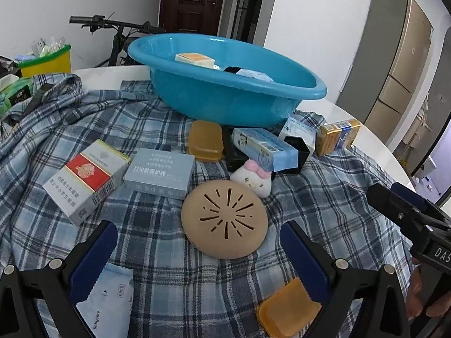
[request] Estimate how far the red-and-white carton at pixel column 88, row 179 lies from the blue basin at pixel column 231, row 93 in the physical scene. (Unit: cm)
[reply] Just about 17.8 cm.
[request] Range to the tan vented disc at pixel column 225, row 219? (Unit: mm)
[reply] Approximately 167 mm.
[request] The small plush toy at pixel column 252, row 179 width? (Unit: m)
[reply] 0.025 m wide.
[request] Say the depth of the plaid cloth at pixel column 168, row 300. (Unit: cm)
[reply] It's 12.5 cm away.
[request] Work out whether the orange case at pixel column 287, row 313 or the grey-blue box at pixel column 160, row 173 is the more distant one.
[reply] Looks like the grey-blue box.
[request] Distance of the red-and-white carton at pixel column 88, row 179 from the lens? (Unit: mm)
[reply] Depth: 167 mm.
